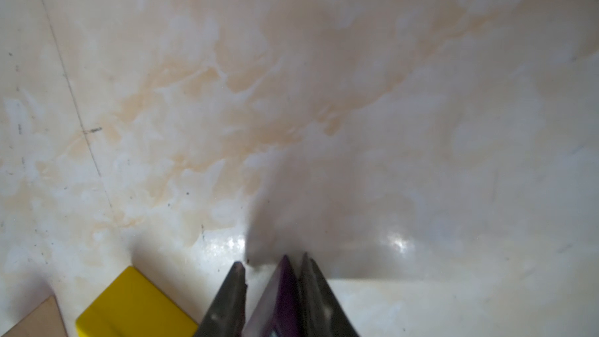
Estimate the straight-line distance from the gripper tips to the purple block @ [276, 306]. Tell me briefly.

Close to 16mm.

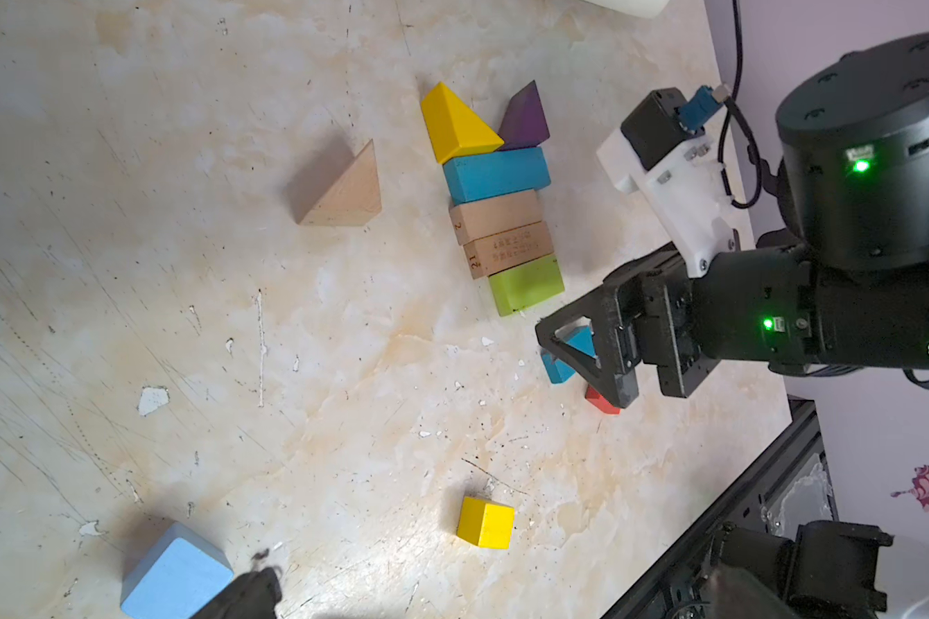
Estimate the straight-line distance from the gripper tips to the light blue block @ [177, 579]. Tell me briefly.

Close to 168mm.

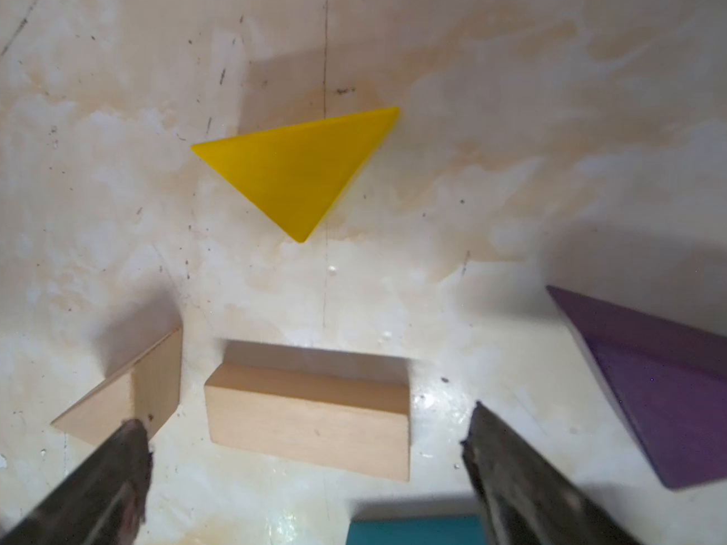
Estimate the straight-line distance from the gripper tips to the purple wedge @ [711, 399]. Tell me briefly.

Close to 90mm.

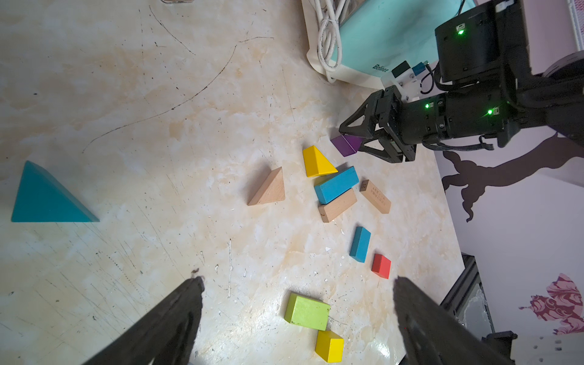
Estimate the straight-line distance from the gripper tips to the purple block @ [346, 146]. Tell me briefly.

Close to 286mm.

